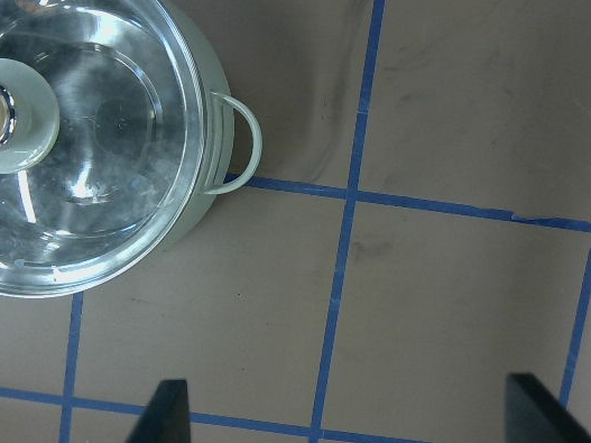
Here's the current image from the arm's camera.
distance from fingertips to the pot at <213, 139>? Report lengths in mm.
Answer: 233
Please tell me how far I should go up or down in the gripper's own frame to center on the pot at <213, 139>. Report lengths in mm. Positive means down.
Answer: -78
